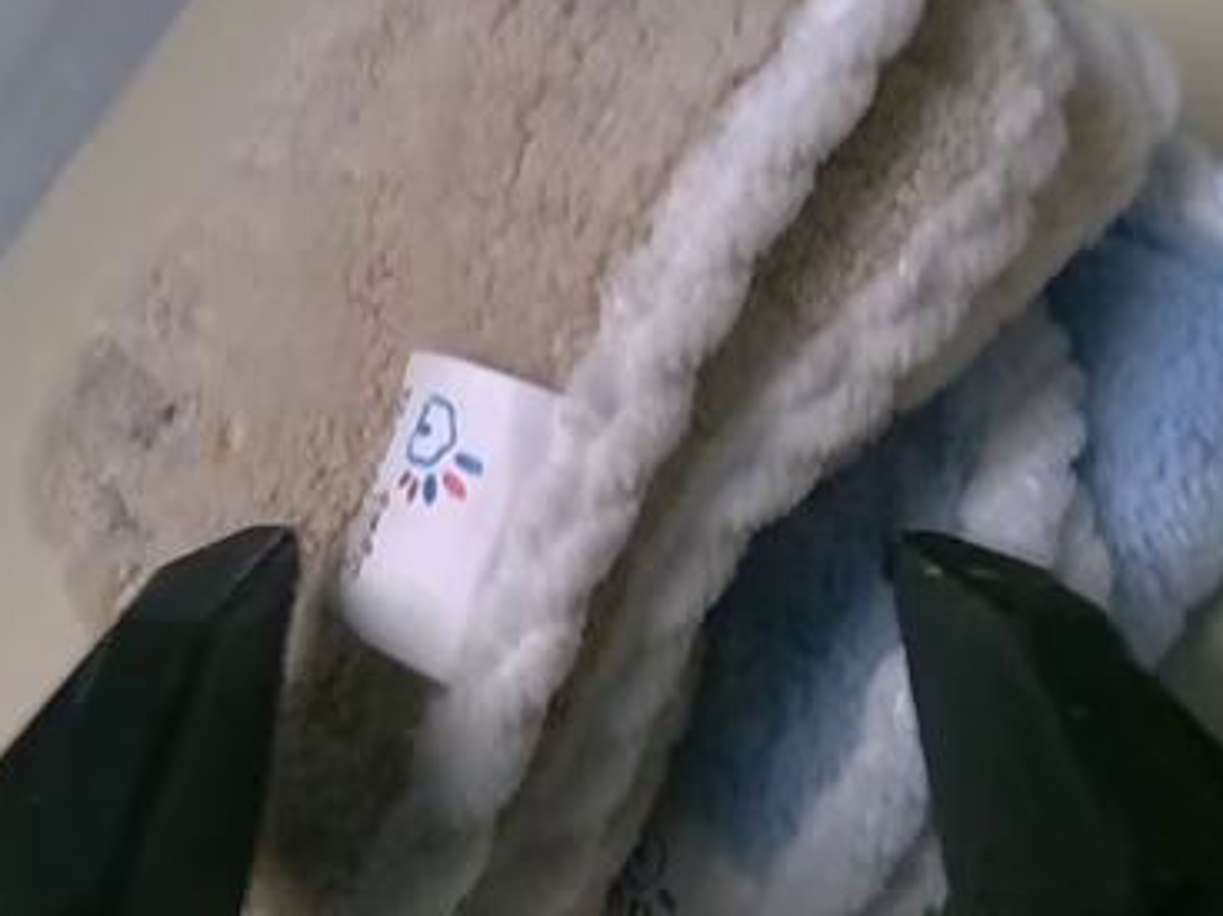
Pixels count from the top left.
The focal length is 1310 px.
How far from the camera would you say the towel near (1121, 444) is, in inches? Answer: 5.1 in
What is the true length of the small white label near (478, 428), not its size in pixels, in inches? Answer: 1.0 in
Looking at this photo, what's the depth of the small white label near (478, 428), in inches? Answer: 4.4 in
